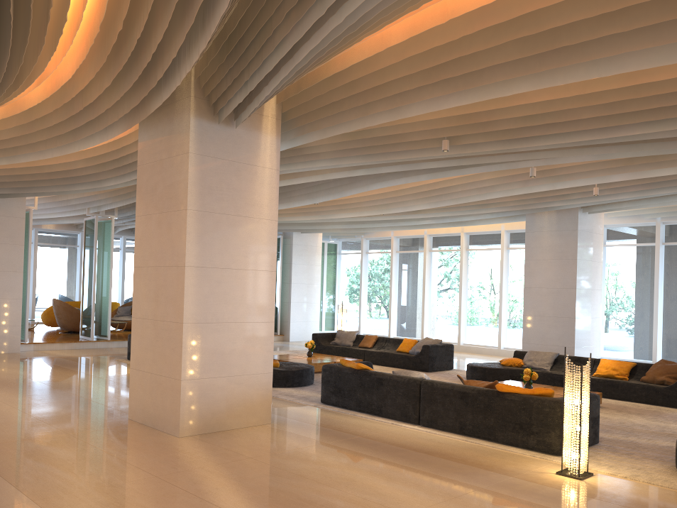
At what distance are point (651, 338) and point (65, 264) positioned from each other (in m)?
19.2

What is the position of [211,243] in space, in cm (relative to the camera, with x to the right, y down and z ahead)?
(-144, -12, 717)

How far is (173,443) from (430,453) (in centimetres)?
269

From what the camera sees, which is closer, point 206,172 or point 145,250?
point 206,172

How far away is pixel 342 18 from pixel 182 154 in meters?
3.30

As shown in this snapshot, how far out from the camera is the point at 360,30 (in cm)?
519

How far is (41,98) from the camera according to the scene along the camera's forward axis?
8.09m

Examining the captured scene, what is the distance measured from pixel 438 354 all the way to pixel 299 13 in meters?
9.78

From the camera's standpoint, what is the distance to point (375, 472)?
5694mm

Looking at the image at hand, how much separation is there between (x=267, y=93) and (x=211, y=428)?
3735 millimetres

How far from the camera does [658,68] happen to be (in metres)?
6.24

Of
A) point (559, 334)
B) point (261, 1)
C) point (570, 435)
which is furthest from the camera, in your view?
point (559, 334)

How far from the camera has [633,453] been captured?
6.61 metres

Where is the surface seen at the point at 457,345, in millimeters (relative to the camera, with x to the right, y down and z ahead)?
(3487, 2675, 18276)

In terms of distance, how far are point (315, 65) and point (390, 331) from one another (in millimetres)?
14765

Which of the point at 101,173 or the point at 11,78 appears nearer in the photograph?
the point at 11,78

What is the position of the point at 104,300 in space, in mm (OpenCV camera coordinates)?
(-6144, 1228, 16658)

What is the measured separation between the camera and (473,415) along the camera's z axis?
710 centimetres

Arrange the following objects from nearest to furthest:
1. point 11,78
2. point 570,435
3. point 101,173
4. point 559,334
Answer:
point 570,435, point 11,78, point 101,173, point 559,334

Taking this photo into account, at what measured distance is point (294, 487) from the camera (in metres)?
5.18

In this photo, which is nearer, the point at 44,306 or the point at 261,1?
the point at 261,1

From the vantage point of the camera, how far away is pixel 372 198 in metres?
14.3

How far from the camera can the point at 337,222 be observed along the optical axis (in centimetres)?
1837
